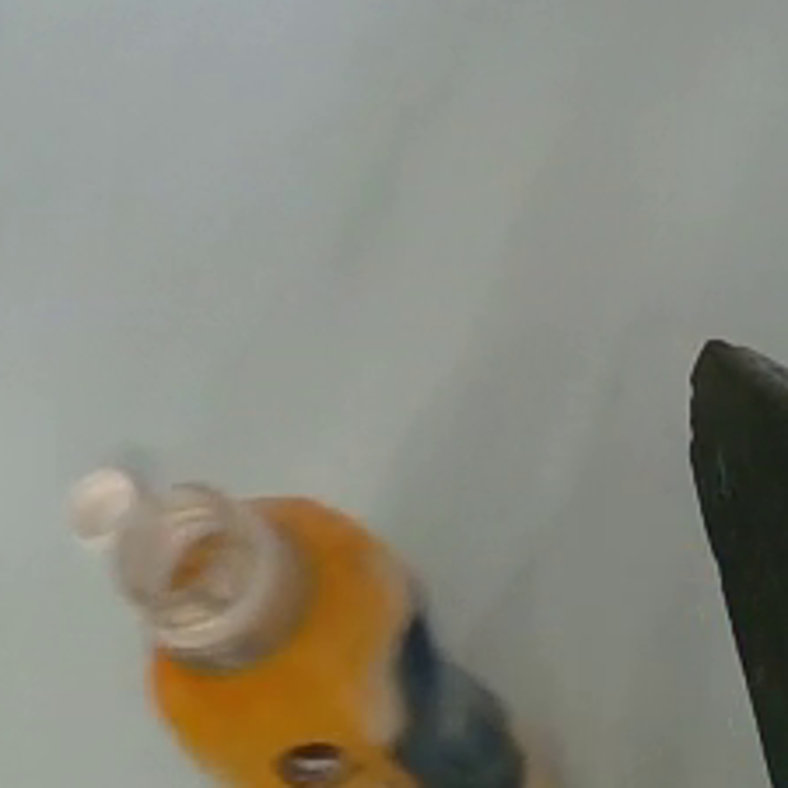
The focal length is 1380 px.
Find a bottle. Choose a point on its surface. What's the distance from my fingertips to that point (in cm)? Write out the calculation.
Where the fingertips would meet: at (288, 377), depth ≈ 14.9 cm
Bottle: at (302, 677), depth ≈ 27.0 cm
Forward = object depth - fingertip depth = 27.0 - 14.9 = 12.1 cm
Right of the fingertips ≈ 0.2 cm
Down from the fingertips ≈ 7.3 cm
Total distance = sqrt(forward^2 + right^2 + down^2) = sqrt(12.1^2 + 0.2^2 + 7.3^2) = 14.1 cm
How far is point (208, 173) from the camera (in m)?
0.649
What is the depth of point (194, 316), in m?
0.598
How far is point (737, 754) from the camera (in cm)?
40.5
